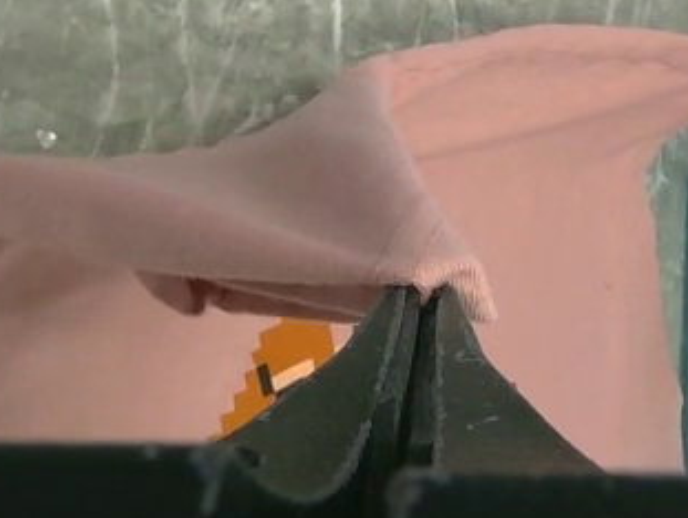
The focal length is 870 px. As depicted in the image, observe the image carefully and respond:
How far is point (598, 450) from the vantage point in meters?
0.60

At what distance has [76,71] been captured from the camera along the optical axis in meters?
0.33

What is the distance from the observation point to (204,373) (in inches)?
14.32

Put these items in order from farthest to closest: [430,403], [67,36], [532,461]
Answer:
[67,36] → [430,403] → [532,461]

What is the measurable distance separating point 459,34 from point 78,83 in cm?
24.7

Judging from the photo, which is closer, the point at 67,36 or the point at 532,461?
the point at 532,461

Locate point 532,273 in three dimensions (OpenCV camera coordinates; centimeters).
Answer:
(12.1, 0.9, 54.9)

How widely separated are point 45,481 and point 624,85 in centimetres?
55.8

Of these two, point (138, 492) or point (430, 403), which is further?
point (430, 403)

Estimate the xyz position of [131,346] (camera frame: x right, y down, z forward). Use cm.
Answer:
(-7.8, 3.2, 34.0)

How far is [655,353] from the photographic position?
0.67 meters

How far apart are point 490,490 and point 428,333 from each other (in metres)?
0.09

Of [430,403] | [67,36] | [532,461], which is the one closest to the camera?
[532,461]

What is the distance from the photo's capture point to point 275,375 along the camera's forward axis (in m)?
0.39

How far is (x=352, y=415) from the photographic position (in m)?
0.09

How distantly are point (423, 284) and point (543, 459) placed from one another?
0.11 m

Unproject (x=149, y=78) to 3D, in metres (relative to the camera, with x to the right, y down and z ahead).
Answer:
(-0.076, -0.072, 0.353)

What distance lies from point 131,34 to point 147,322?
4.40 inches

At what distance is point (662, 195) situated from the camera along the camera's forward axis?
0.70 m

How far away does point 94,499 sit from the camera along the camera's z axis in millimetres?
35

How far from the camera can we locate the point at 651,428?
2.187 feet

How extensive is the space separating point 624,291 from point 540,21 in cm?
21.5
